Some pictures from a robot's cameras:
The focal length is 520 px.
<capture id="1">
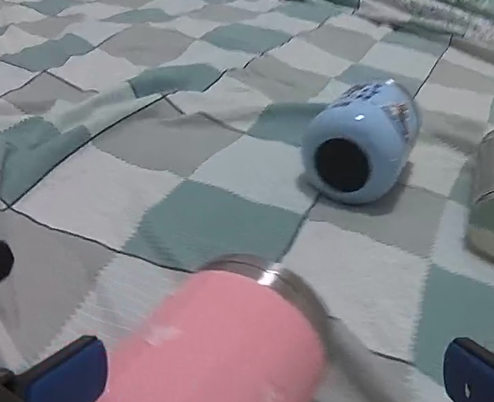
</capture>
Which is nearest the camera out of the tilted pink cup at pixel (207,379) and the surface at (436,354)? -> the tilted pink cup at pixel (207,379)
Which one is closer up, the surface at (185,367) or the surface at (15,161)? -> the surface at (185,367)
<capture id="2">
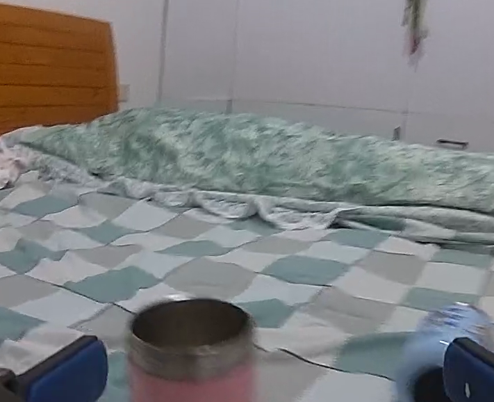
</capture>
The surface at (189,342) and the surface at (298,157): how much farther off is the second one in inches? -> 34.8 inches
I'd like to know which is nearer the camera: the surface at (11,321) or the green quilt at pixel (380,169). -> the surface at (11,321)
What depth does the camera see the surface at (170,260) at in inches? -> 29.1 inches
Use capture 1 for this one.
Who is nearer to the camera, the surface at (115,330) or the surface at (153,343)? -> the surface at (153,343)
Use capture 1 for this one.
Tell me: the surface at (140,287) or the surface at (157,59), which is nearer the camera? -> the surface at (140,287)
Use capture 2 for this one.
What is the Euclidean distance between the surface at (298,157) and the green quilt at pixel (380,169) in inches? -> 8.5 inches
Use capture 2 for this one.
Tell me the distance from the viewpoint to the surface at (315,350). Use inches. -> 19.5 inches
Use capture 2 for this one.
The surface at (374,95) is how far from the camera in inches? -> 84.6 inches
